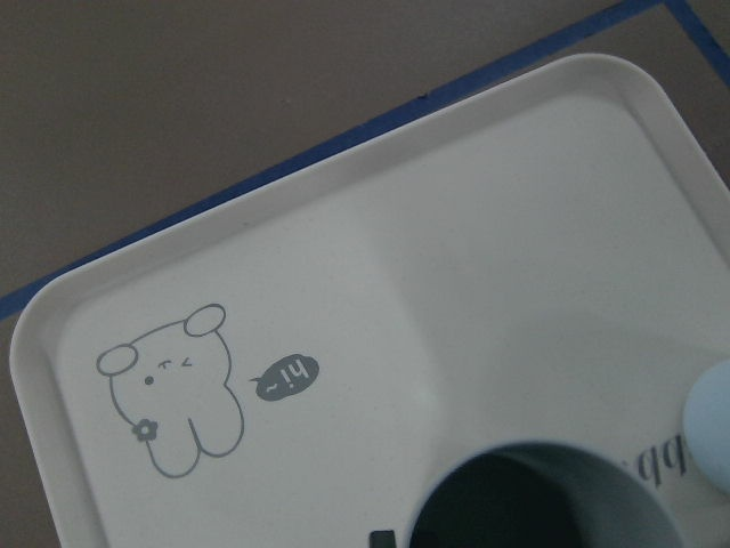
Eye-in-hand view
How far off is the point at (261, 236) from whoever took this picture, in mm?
243 mm
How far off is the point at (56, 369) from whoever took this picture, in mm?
232 mm
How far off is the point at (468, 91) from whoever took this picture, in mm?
256 mm
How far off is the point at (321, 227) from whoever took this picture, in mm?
243 mm
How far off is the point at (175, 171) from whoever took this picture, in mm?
253 mm
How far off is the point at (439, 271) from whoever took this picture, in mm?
236 mm
